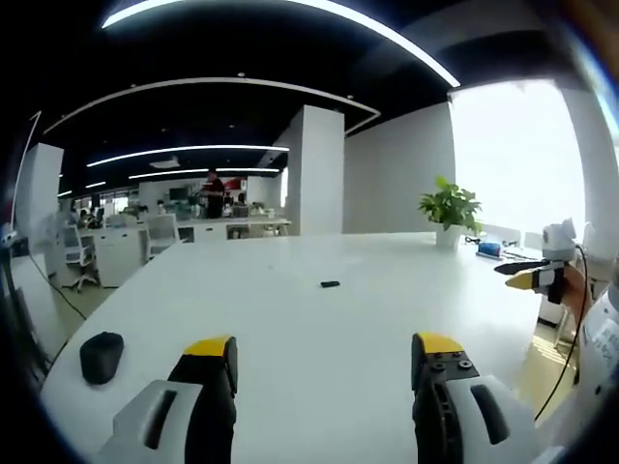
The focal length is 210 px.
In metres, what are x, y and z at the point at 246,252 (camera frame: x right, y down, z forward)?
(-0.286, 0.036, 0.768)

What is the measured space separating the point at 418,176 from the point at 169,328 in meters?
3.315

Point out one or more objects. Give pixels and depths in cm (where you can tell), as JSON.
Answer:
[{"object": "buckle", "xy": [330, 284], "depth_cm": 46.4}, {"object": "blue box", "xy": [488, 249], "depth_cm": 76.2}, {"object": "black mouse", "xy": [101, 356]}, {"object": "window", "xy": [517, 156]}, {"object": "broad white table", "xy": [319, 337], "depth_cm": 26.5}, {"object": "potted plant", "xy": [450, 212], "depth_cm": 88.6}]

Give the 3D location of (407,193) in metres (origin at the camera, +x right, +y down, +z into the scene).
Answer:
(1.435, -0.809, 3.044)

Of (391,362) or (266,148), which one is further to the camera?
(266,148)

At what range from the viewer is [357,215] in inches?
172.23

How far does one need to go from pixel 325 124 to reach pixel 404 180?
195.0 centimetres

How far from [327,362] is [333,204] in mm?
3977

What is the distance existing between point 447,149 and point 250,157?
504.4cm

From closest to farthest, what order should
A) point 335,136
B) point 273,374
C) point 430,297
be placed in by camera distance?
point 273,374
point 430,297
point 335,136

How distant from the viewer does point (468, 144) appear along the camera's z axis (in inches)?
74.57

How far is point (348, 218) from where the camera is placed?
4690 millimetres

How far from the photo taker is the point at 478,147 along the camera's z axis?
5.819 ft

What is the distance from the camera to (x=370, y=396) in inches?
6.21

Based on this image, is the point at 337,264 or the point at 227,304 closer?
the point at 227,304

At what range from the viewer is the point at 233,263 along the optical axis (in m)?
0.608

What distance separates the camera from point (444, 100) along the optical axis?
1.986m

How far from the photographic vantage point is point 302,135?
353.1cm
